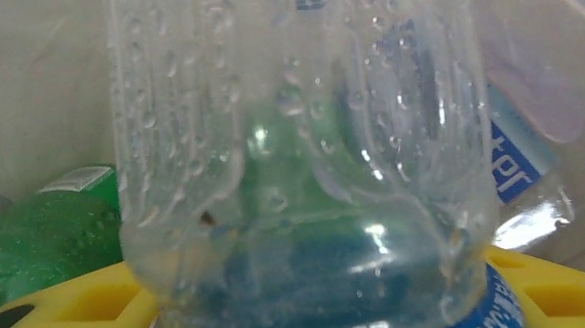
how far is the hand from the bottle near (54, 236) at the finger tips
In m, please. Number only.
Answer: 0.102
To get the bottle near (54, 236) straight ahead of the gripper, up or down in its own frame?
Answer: down
